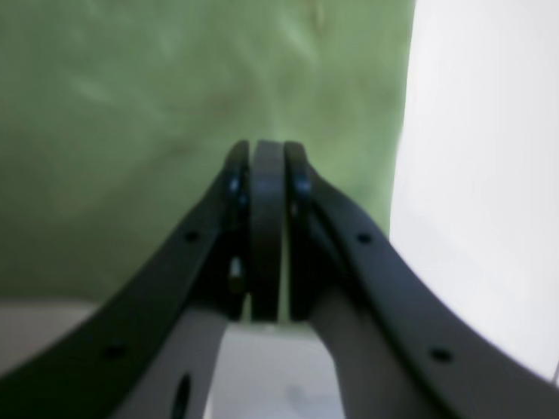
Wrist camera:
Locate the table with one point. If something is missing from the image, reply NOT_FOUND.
(508, 122)
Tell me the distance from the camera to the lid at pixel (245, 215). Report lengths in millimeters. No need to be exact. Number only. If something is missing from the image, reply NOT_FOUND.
NOT_FOUND
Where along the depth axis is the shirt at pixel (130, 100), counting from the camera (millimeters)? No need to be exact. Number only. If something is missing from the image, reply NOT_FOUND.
167
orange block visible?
no
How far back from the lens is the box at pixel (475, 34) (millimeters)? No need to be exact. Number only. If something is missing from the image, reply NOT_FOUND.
NOT_FOUND
